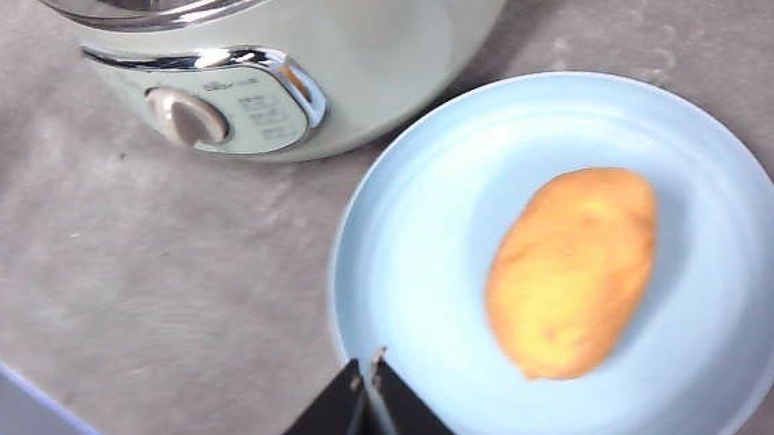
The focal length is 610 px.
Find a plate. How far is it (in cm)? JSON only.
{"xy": [693, 366], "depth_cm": 26.3}
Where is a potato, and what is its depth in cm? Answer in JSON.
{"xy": [569, 272], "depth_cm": 23.8}
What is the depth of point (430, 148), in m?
0.327
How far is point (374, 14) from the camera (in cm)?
25.9
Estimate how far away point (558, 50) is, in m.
0.338
